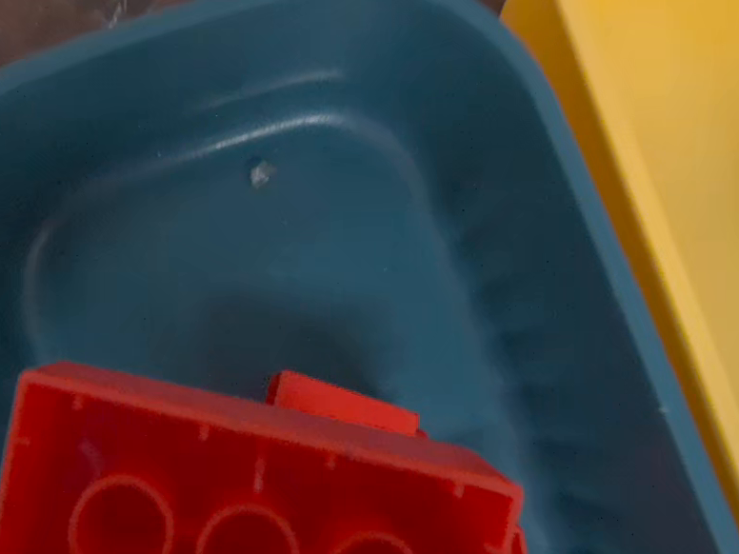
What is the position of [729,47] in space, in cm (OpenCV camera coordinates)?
(12.2, -7.7, 25.2)

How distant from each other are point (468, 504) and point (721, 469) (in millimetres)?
108

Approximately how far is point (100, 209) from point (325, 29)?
0.289ft

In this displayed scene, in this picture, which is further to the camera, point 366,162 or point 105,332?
point 366,162

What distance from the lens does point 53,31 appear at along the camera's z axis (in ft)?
0.66

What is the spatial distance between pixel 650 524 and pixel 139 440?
14.3cm

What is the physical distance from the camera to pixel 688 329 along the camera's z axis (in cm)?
16.4

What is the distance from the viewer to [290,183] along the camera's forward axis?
210 millimetres

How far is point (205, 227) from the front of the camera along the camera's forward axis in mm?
202

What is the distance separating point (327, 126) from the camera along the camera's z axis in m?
0.21

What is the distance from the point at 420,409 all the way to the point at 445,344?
0.02 m

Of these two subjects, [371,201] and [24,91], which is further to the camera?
[371,201]

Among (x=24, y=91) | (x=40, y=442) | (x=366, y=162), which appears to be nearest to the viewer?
(x=40, y=442)

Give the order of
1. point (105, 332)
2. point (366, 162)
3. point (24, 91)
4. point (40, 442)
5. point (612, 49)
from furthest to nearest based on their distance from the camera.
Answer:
1. point (612, 49)
2. point (366, 162)
3. point (105, 332)
4. point (24, 91)
5. point (40, 442)

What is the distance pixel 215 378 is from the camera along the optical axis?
0.651 ft

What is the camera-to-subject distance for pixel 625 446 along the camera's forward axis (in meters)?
0.18

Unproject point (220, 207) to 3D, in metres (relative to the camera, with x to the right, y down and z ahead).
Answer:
(-0.049, -0.021, 0.203)

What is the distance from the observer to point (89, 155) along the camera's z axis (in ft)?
0.57

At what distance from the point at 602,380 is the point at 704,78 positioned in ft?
0.42

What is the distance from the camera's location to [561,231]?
0.559ft

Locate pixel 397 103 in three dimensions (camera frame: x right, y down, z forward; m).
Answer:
(0.007, -0.051, 0.202)

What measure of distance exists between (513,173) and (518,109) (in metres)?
0.02

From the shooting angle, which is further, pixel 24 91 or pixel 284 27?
pixel 284 27
